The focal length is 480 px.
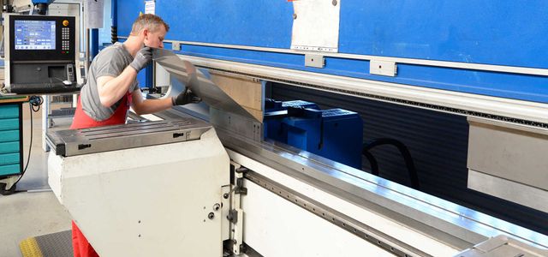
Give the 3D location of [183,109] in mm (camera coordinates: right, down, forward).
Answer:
(-544, -116, 2871)

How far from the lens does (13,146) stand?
13.3 feet

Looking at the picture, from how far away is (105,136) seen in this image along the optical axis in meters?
1.86

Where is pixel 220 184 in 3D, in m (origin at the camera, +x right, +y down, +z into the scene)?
(-0.23, 0.24, 2.02)

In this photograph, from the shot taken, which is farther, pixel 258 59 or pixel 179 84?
pixel 179 84

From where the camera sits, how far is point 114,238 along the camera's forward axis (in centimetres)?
180

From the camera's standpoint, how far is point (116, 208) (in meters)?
1.78

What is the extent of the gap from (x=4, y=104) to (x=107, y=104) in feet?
6.91

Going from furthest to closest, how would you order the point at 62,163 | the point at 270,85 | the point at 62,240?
the point at 270,85 → the point at 62,240 → the point at 62,163

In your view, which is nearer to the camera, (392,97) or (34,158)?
(392,97)

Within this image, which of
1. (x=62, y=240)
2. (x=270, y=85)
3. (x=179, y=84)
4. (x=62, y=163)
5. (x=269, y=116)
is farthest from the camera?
(x=270, y=85)

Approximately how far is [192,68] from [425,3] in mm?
1190

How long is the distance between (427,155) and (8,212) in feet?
11.5

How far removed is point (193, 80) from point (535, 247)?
1.61 meters

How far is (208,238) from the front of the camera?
204cm

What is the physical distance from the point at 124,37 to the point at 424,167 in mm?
2596

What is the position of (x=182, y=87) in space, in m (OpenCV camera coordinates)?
(-0.50, -0.22, 2.61)

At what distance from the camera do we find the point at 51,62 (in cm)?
405

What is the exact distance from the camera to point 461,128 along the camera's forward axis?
144 inches

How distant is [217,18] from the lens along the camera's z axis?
208 centimetres

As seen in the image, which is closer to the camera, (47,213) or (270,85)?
(47,213)

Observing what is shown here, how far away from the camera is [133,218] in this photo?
1.82 meters

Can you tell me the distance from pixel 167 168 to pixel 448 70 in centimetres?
115
